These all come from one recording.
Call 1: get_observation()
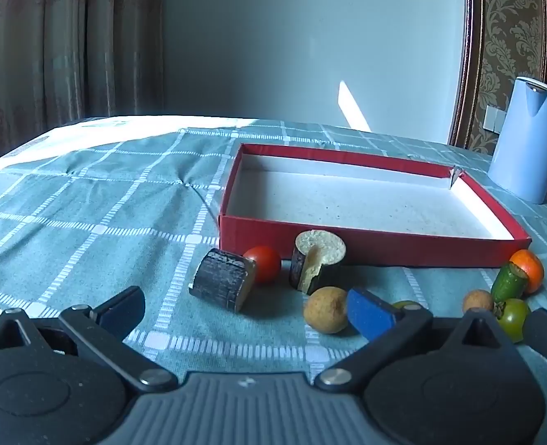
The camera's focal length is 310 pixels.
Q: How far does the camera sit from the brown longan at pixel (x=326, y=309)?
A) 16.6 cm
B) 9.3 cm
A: A)
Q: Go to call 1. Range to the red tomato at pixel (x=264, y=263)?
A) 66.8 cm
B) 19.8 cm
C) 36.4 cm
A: B)
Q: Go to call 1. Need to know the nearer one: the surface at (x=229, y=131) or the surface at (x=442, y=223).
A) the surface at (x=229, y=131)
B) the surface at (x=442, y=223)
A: B)
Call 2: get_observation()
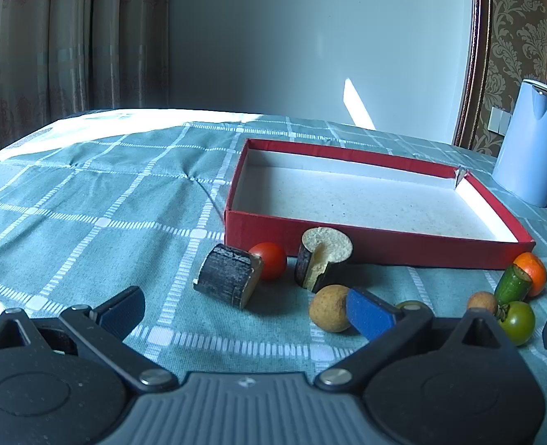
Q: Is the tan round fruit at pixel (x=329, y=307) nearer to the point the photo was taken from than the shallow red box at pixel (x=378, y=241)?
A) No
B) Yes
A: B)
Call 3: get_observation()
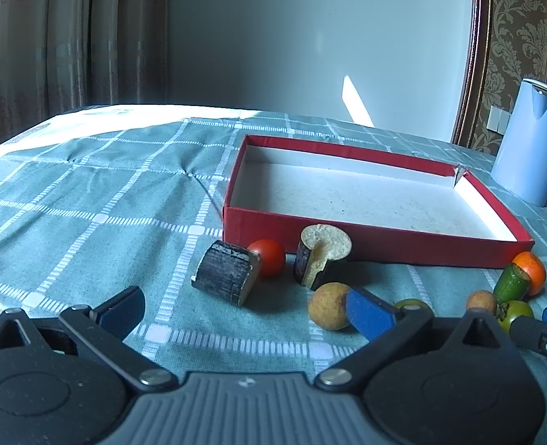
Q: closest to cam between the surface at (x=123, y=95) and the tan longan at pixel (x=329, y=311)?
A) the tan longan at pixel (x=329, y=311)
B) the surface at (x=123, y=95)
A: A)
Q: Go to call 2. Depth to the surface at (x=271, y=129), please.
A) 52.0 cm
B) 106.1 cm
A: A)
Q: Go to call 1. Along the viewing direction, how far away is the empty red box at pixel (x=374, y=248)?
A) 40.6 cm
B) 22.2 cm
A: B)
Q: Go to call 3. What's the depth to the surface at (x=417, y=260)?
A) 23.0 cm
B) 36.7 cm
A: A)
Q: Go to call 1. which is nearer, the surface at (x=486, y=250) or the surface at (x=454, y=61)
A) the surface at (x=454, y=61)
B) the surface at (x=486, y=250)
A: B)
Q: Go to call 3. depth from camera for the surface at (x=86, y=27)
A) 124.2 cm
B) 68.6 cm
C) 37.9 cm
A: B)
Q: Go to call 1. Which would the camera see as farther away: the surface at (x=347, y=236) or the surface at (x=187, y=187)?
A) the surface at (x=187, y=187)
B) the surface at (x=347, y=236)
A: A)
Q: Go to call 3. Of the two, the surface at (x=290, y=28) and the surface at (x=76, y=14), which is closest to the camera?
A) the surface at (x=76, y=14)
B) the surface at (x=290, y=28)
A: A)
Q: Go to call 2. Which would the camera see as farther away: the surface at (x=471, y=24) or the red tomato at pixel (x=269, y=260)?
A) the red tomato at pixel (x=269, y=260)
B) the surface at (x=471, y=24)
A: B)
